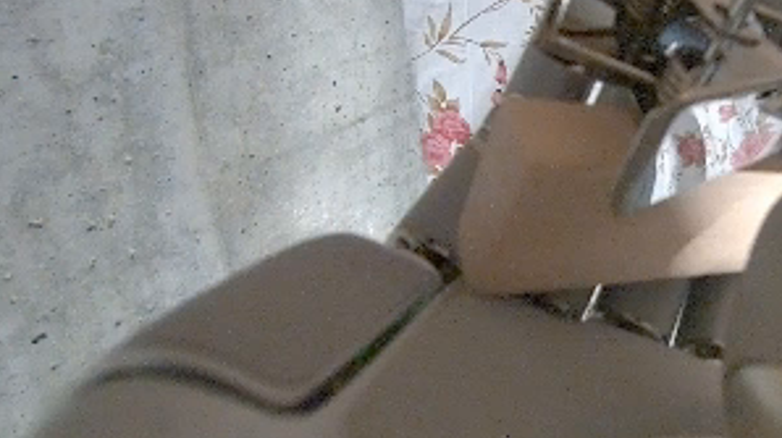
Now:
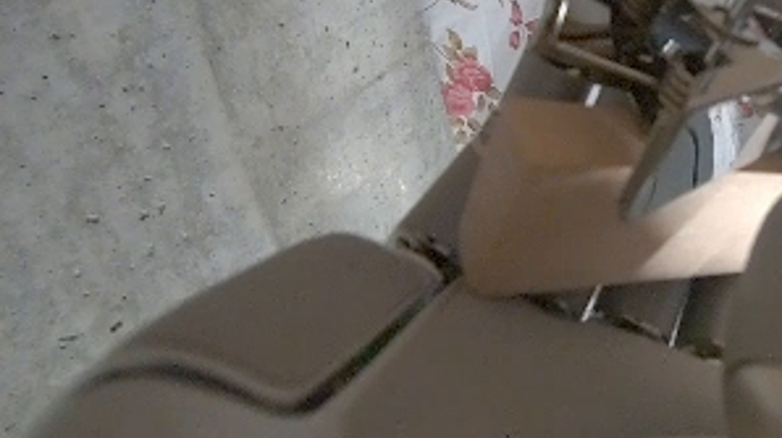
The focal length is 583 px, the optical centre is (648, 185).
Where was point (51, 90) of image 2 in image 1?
[18, 90]
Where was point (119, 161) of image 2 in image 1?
[76, 169]
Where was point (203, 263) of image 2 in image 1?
[146, 283]
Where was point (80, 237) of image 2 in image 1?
[18, 240]
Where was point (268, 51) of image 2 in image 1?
[251, 80]
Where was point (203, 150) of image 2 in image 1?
[166, 169]
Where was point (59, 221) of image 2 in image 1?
out of view
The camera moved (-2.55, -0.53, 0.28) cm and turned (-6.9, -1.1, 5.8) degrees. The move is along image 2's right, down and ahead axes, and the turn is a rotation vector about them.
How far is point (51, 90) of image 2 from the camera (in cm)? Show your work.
Same point in image 1: (18, 90)
Lens distortion: small, but non-square pixels can throw off triangulation
Estimated depth ≈ 44.6 cm
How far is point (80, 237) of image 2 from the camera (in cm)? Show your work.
Same point in image 1: (18, 240)
Lens distortion: small
With the camera's turn undone = (18, 240) rotated by (6.9, 1.1, -5.8) degrees = (53, 230)
Disparity in x = 53 − 80 = -27 px
Pixels from centre = 53 − 648 = -595 px
Depth = (focal length × move right − pixels from centre × move ahead) ÷ disparity = (583 × (-2.55) − (-595) × 0.28) ÷ (-27) = (-1486.65 − (-166.6)) ÷ (-27) = -1320.05 ÷ (-27) = 48.9 cm
